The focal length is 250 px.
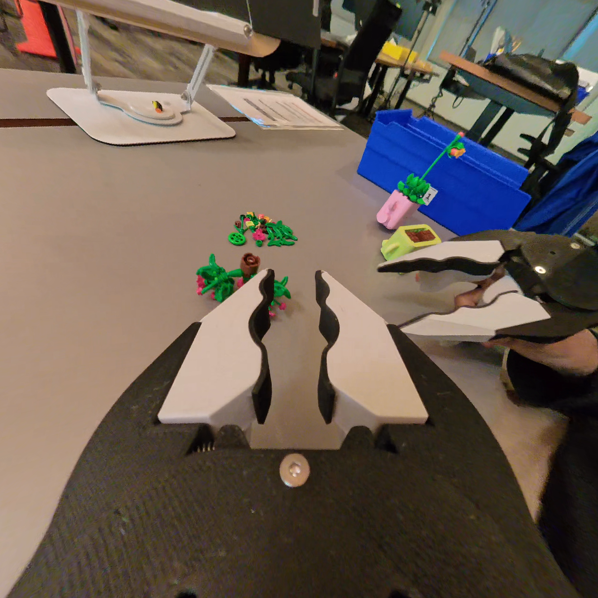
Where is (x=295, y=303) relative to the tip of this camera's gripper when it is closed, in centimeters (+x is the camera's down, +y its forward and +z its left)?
(1.9, 9.7, 0.3)

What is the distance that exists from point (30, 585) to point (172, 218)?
286 millimetres

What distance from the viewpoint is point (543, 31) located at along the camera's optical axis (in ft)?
14.542

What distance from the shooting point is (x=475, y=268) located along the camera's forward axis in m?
0.211

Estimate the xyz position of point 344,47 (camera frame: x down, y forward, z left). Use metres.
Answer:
(-2.109, 2.107, -0.386)

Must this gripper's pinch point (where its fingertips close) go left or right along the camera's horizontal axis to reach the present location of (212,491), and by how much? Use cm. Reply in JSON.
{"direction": "left", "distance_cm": 1.6}

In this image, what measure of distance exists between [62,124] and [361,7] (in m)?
6.745

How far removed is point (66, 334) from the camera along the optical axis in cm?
17.2

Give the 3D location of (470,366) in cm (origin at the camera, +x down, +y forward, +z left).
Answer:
(7.1, 26.5, -18.1)

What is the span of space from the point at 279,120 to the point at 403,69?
12.280ft

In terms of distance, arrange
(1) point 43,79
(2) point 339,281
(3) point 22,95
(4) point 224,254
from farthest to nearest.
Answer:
(1) point 43,79 > (3) point 22,95 > (2) point 339,281 > (4) point 224,254

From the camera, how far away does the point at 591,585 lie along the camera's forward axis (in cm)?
15.3

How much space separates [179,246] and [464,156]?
616mm

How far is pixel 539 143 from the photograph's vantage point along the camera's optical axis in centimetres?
114.9

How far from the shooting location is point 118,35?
2803 millimetres

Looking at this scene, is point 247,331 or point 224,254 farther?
point 224,254

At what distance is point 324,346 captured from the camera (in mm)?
227

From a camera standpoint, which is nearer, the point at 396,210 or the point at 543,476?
the point at 543,476

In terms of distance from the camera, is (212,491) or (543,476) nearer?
(212,491)

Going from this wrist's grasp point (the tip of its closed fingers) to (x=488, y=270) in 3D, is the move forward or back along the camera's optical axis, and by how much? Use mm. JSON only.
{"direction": "forward", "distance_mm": 57}

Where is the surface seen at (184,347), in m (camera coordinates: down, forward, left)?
(0.016, 0.084, 0.038)

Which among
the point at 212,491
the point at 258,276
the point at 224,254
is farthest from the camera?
the point at 224,254

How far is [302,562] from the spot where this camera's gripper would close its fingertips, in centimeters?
12.6

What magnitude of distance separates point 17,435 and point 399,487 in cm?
19.4

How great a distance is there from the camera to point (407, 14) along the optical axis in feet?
13.927

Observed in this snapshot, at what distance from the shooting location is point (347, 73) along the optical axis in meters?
1.878

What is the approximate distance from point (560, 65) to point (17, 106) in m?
1.848
